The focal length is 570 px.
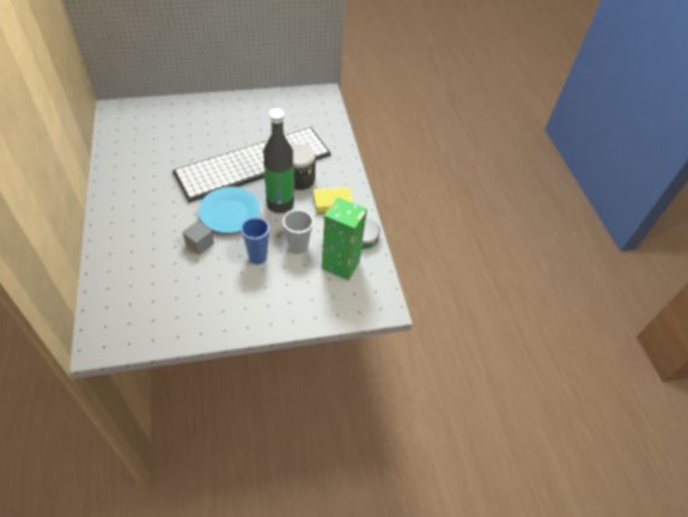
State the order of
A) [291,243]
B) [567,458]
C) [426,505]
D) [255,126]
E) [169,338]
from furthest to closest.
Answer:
[567,458], [426,505], [255,126], [291,243], [169,338]

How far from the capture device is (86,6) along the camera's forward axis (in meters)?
1.518

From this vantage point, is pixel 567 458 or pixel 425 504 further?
pixel 567 458

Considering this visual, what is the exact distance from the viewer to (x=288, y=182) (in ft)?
4.695

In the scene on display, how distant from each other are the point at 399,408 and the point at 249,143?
108.9 centimetres

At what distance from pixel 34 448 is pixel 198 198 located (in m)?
1.111

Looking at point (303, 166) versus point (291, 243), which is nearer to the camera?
point (291, 243)

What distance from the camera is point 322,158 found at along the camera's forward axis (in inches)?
64.73

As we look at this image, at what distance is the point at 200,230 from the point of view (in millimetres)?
1391

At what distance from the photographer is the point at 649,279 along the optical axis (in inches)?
99.02

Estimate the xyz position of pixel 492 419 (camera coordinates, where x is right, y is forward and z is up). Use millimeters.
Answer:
(541, 2071, -587)

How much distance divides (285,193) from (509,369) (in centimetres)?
124.1

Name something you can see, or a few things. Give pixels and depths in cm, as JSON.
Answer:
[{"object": "cup", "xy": [298, 224], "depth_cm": 142.2}, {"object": "plate", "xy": [227, 208], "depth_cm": 150.3}, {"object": "cube", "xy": [198, 237], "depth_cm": 137.7}, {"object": "jar", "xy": [304, 166], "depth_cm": 149.7}]

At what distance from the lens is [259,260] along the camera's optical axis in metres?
1.385

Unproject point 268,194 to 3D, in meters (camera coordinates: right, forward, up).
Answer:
(-0.196, 1.465, 0.166)

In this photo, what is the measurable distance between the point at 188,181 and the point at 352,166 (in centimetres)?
46.2

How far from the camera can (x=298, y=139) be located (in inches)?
65.68

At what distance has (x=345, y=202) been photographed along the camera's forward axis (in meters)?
1.273
